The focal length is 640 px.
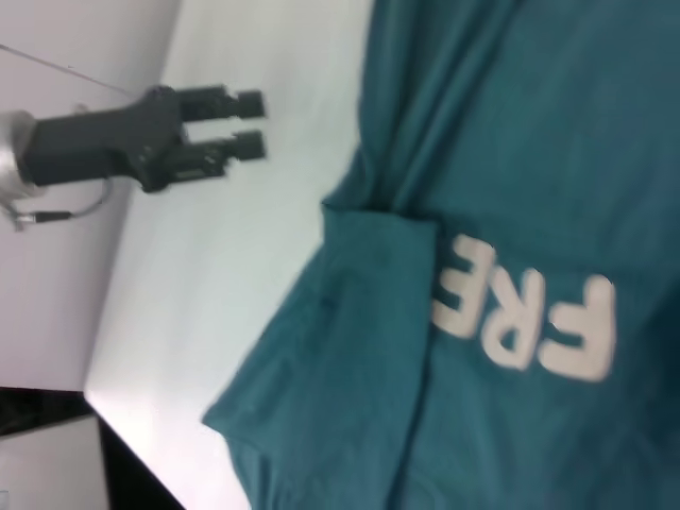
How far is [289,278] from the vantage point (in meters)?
0.496

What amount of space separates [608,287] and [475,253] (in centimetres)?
7.8

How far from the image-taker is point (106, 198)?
81.1 cm

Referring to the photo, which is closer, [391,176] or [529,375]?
[529,375]

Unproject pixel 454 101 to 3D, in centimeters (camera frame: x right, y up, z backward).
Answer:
(6.2, 9.0, -37.0)

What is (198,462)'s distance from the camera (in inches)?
21.73

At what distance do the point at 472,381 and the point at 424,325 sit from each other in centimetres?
4.1

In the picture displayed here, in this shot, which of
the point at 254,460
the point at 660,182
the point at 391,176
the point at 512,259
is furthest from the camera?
the point at 254,460

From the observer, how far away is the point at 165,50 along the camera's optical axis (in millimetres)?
843

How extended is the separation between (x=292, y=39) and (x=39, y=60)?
36.5 centimetres

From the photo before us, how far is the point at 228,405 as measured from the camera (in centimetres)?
48.6

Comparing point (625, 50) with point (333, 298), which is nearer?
point (625, 50)

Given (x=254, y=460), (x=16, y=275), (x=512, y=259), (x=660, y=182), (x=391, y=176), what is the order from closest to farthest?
(x=660, y=182)
(x=512, y=259)
(x=391, y=176)
(x=254, y=460)
(x=16, y=275)

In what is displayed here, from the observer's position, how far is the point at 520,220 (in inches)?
12.80

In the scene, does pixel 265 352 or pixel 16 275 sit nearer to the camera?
pixel 265 352

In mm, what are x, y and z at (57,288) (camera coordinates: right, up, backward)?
(-345, -37, -777)

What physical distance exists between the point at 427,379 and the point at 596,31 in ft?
0.641

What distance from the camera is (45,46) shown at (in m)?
0.757

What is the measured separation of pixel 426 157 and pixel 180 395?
0.356m

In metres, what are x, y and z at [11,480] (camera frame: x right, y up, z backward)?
(-0.833, -0.555, -1.612)

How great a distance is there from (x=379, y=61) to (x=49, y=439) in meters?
1.580

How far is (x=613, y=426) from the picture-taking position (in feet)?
0.843

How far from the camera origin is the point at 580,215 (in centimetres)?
29.9
